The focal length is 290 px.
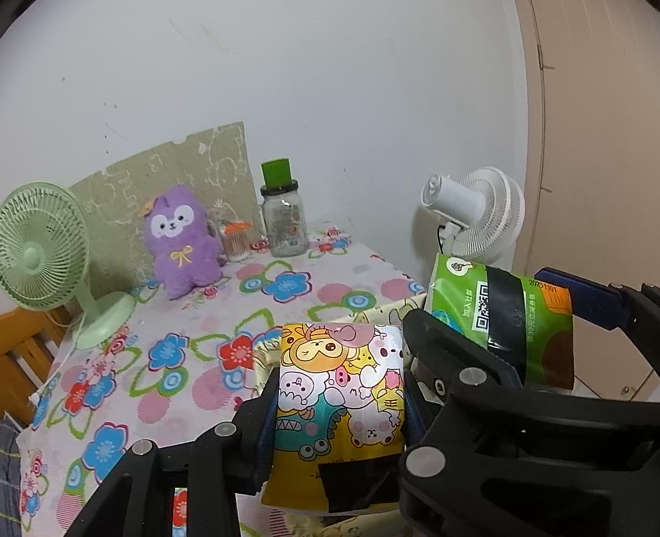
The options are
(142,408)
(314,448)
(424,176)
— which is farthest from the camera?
(424,176)

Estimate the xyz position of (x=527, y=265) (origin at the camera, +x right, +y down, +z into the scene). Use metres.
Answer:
(0.872, -0.037, 1.060)

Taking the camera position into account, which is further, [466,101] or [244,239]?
[466,101]

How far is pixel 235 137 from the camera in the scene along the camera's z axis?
1.818 feet

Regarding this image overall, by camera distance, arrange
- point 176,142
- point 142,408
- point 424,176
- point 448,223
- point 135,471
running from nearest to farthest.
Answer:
point 135,471
point 142,408
point 176,142
point 448,223
point 424,176

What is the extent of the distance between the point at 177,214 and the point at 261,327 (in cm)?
29.3

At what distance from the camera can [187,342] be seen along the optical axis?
1.231 ft

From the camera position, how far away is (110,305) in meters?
0.466

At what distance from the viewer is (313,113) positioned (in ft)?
1.968

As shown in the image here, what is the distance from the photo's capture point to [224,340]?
14.65 inches

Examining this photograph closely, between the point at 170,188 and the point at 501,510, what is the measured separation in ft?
2.170

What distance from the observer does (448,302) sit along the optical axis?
0.109 meters

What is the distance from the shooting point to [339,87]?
1.946ft

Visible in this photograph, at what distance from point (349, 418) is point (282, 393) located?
25 millimetres

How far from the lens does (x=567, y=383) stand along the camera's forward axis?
0.080m

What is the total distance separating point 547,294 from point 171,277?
53.7cm

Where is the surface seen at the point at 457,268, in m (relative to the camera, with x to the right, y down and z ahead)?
(0.056, -0.001, 0.118)

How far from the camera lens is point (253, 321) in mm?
401

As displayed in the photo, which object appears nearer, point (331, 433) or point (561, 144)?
point (331, 433)

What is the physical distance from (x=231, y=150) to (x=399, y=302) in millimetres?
511

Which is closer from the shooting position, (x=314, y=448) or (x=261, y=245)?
(x=314, y=448)

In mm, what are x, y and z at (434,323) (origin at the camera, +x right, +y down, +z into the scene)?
(34, 18, 90)

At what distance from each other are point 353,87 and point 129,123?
51.3cm
